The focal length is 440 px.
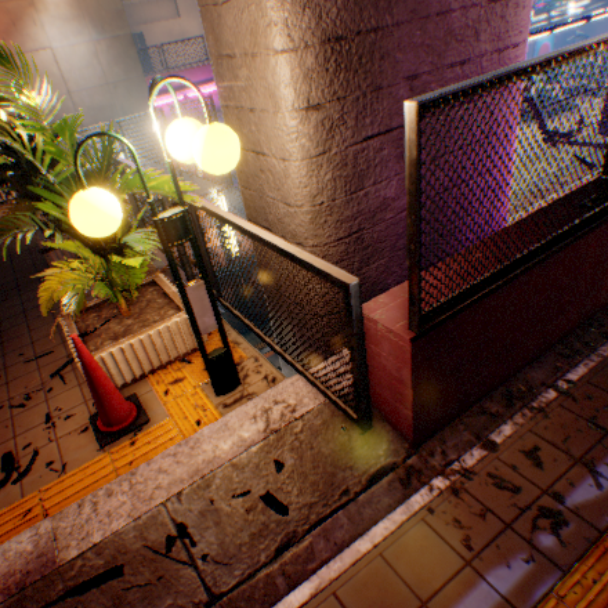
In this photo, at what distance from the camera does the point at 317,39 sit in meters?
3.30

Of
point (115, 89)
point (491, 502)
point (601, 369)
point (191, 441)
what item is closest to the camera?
point (491, 502)

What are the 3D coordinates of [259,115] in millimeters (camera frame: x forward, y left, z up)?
(3813, 394, 1614)

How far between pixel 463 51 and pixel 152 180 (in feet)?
9.97

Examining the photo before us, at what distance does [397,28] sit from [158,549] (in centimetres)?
416

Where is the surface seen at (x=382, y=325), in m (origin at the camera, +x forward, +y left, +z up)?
(2.71, -0.47, -0.13)

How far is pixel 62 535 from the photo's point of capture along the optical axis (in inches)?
104

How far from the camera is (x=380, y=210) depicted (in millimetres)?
4322

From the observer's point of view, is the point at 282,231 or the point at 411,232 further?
the point at 282,231

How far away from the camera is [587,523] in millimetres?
2554

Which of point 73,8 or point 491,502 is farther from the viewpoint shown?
point 73,8

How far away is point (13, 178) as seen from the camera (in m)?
5.61

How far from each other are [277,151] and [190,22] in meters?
45.2

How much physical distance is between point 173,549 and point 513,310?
2.67 meters

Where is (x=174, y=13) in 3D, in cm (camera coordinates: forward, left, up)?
(3976, 1168, 2604)

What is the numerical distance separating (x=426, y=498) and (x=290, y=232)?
8.37 feet

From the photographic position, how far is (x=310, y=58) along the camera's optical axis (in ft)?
11.0

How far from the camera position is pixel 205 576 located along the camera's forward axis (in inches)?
97.3

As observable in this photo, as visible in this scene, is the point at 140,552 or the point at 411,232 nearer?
the point at 411,232

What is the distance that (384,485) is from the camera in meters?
2.86

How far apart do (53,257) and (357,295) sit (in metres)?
5.31

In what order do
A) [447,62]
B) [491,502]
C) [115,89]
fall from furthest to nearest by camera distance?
[115,89], [447,62], [491,502]

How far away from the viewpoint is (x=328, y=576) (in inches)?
97.7
